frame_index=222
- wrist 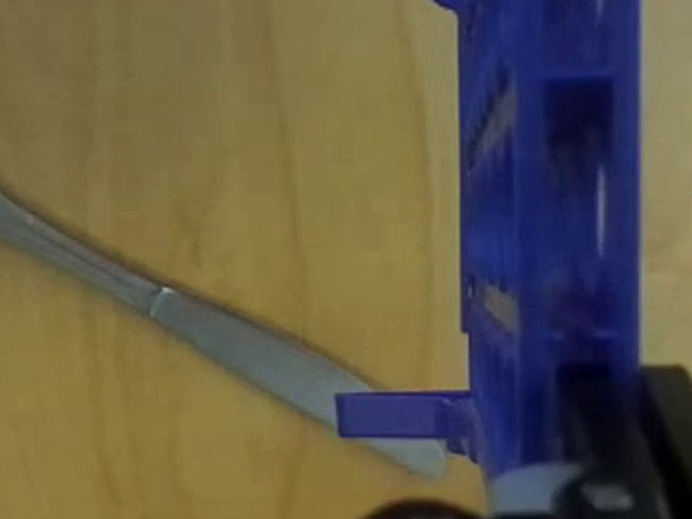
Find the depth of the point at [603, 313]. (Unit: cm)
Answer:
16.2 centimetres
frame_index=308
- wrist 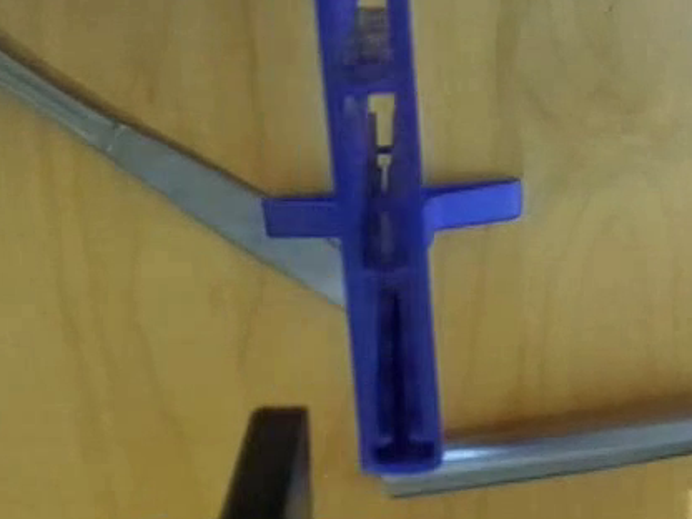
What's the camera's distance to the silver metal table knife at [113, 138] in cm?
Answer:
47.6 centimetres
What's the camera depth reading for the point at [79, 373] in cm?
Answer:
51.4 centimetres
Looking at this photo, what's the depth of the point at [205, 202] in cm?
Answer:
48.2 centimetres
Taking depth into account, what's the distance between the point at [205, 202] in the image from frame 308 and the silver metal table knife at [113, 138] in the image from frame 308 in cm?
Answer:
4.2 centimetres
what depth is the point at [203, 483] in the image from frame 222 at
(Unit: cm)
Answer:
49.8 centimetres
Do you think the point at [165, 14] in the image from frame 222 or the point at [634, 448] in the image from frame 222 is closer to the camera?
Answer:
the point at [634, 448] in the image from frame 222
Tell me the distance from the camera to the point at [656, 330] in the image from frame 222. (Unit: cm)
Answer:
49.8 centimetres
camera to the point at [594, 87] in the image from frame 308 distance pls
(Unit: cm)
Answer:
47.2 centimetres
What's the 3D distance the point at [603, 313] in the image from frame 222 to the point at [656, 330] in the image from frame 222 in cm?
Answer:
35.0 centimetres
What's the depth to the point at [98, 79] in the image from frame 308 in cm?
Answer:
47.7 centimetres
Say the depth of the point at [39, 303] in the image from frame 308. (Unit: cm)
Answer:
50.5 centimetres
